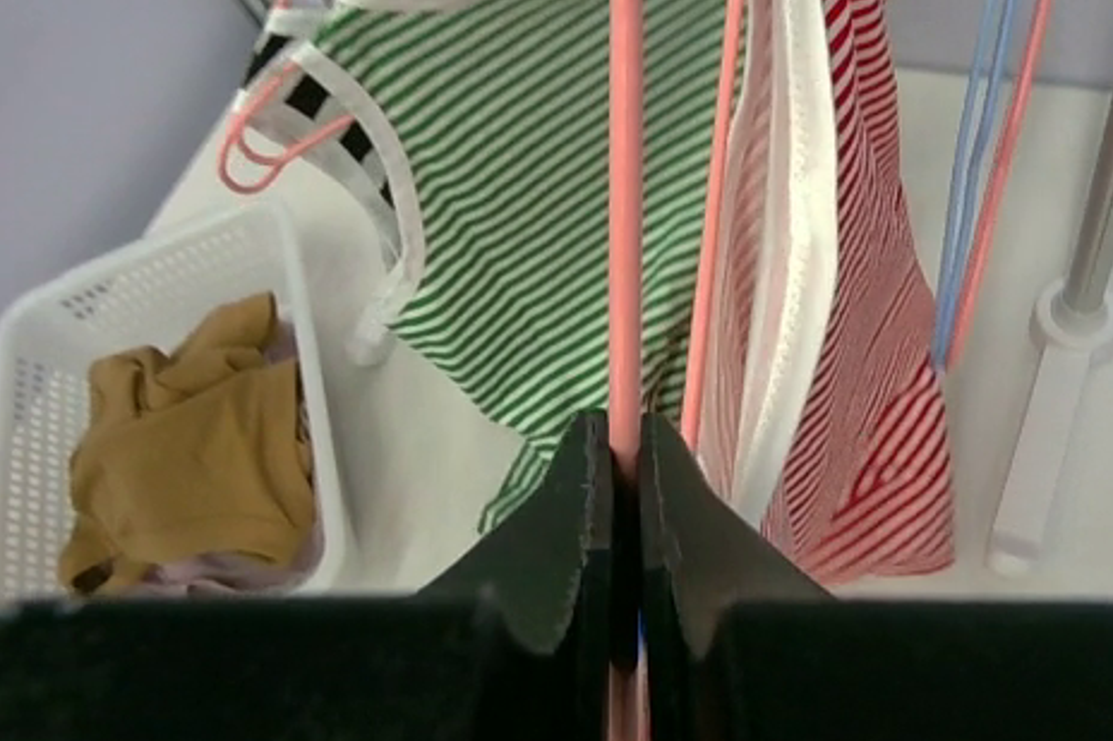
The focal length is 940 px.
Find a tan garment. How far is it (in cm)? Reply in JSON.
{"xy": [193, 464], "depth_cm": 63.6}
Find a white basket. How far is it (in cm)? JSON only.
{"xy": [140, 296], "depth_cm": 77.5}
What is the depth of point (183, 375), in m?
0.653
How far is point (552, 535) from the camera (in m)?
0.093
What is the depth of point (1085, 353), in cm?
62.0
